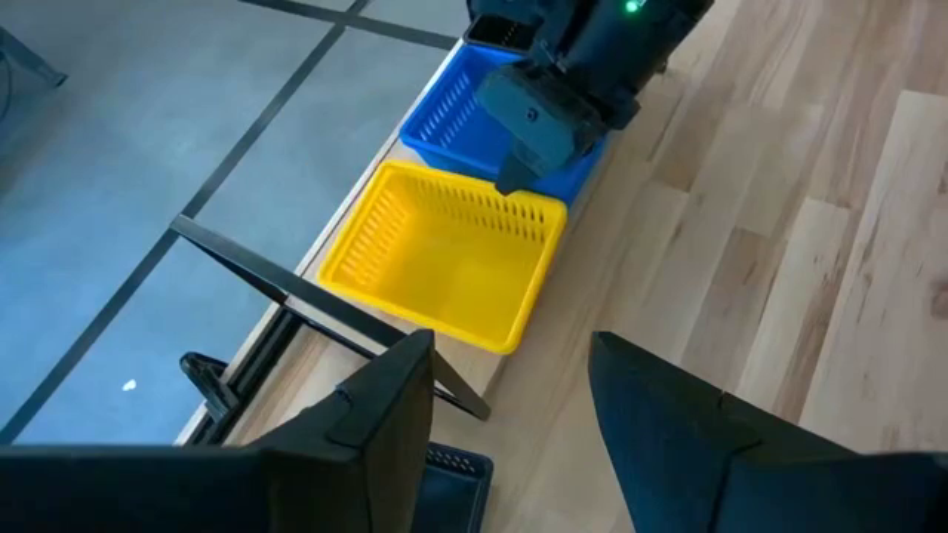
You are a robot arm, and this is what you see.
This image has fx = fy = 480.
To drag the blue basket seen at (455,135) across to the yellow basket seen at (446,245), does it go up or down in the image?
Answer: down
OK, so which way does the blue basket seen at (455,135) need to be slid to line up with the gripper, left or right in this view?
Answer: right
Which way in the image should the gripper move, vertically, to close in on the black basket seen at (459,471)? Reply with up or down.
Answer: down
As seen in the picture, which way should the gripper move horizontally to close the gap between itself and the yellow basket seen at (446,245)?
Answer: left
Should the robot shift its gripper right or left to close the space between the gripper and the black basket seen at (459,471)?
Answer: left
